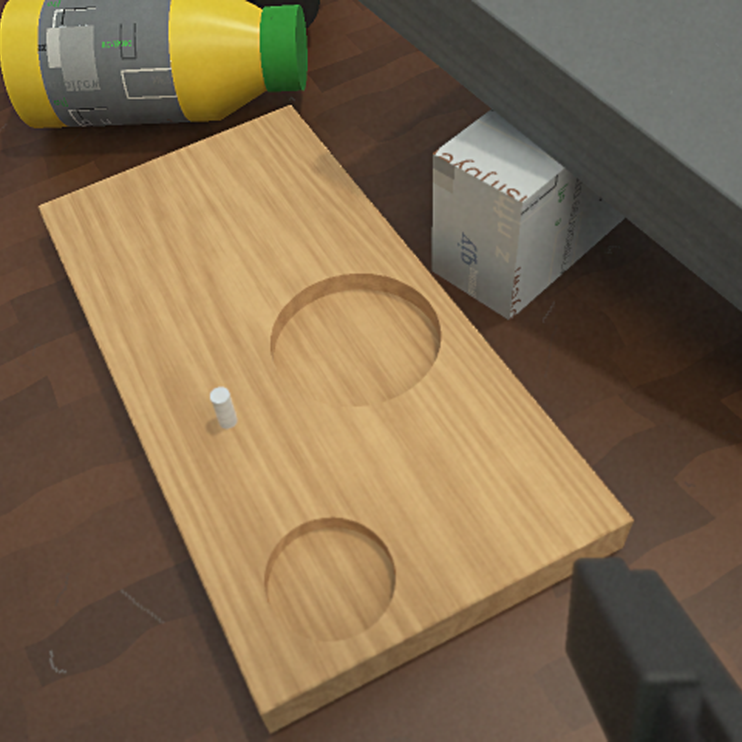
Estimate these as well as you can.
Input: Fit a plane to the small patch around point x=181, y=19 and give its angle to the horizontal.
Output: Roughly 28 degrees.
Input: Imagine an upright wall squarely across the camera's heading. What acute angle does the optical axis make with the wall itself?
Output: Roughly 37 degrees.
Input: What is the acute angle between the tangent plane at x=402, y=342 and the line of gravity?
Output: Roughly 90 degrees.
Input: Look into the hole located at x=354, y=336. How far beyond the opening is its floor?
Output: Roughly 7 mm.
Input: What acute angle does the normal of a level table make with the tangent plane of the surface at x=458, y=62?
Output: Roughly 0 degrees.
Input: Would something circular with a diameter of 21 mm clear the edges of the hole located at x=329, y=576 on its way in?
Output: Yes.
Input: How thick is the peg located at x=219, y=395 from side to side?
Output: Roughly 5 mm.
